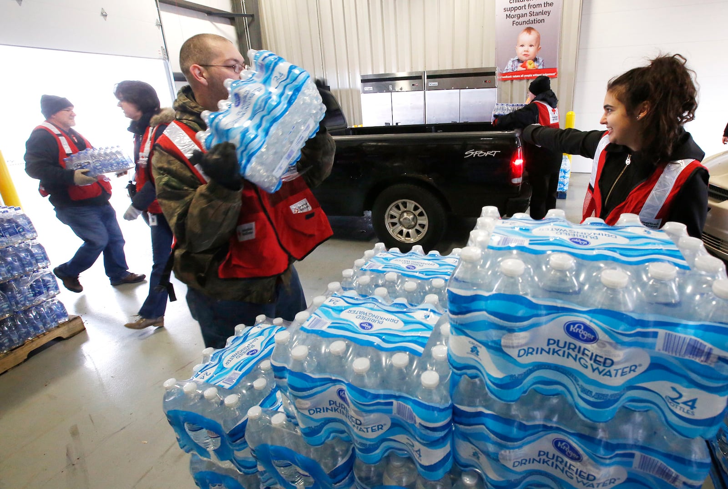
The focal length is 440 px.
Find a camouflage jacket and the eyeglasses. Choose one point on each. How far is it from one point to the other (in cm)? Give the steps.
Camouflage jacket: at (218, 212), depth ≈ 136.6 cm
Eyeglasses: at (232, 67), depth ≈ 158.9 cm
Gap in the image plane ≈ 54.1 cm
Depth gap = 158.9 - 136.6 = 22.3 cm
Distance = sqrt(gap in the image plane^2 + depth gap^2) = sqrt(54.1^2 + 22.3^2) = 58.5 cm
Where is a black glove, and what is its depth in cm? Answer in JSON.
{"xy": [220, 165], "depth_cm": 128.3}
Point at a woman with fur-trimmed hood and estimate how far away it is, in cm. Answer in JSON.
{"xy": [146, 191], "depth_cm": 264.3}
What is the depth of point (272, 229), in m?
1.593
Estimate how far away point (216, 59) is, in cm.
155.5
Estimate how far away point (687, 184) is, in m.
1.491
